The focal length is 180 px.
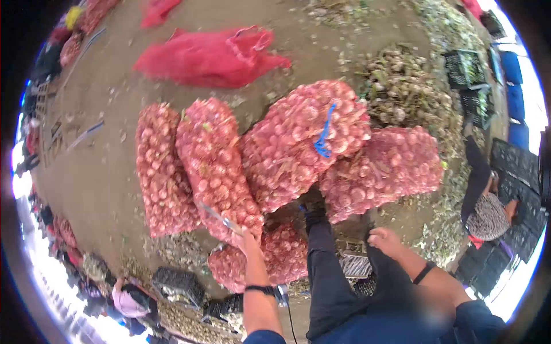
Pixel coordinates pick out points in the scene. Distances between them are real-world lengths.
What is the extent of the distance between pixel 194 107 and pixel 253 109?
0.323 meters

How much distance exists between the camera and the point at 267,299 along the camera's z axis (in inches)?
14.72

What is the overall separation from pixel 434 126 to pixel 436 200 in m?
0.825

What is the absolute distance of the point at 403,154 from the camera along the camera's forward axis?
65.4 cm

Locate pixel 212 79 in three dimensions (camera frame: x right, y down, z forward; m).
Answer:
(-0.355, -0.450, 0.752)

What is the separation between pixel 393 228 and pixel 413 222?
255mm

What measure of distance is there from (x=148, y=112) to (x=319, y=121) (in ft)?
2.628

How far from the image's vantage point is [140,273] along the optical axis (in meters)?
1.147

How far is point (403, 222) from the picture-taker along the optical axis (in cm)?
113.0

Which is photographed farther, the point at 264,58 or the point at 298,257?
the point at 298,257

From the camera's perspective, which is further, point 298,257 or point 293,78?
point 298,257

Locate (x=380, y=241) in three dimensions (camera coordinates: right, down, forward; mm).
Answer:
(299, 225, 460)

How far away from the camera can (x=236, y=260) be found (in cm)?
94.4

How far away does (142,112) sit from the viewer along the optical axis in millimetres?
632

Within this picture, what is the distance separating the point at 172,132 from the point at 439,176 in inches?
55.53

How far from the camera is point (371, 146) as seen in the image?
0.695 metres

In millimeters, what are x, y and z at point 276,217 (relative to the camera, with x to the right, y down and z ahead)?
(-44, 292, 1051)

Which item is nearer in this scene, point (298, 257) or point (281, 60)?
point (281, 60)

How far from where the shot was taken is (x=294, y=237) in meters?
0.964

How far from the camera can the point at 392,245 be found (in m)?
0.412

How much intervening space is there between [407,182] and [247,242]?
754 mm
